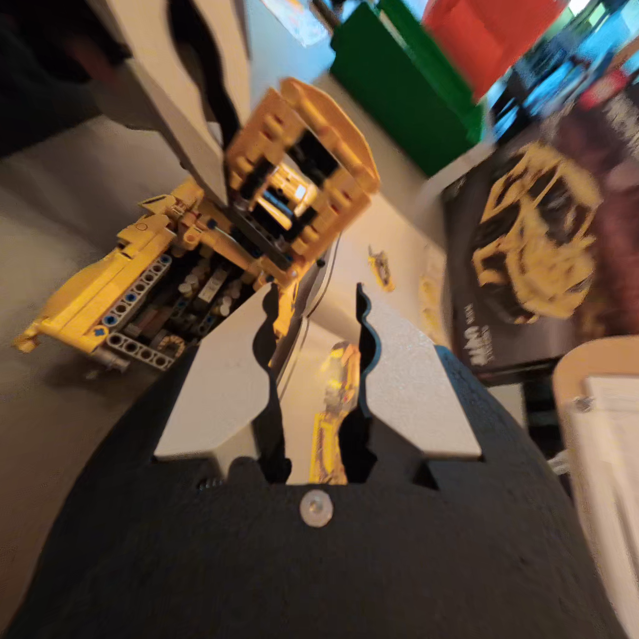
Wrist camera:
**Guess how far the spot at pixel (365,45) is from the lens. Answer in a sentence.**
The spot at pixel (365,45) lies at roughly 42.4 cm from the camera.

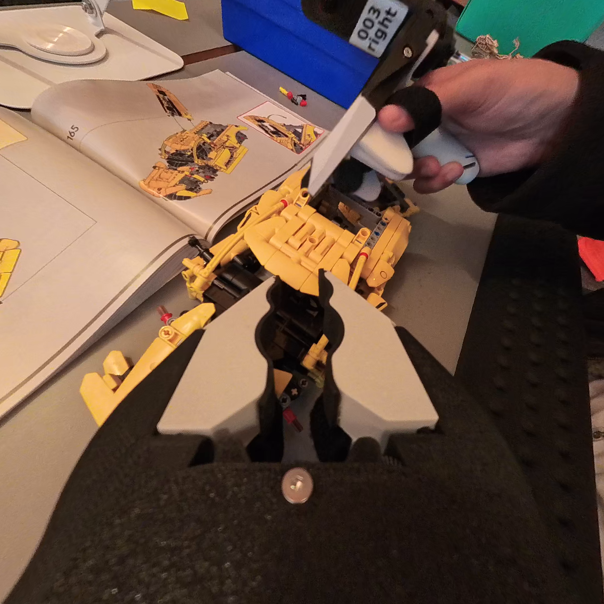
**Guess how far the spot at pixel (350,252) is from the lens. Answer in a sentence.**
The spot at pixel (350,252) lies at roughly 17.1 cm from the camera.

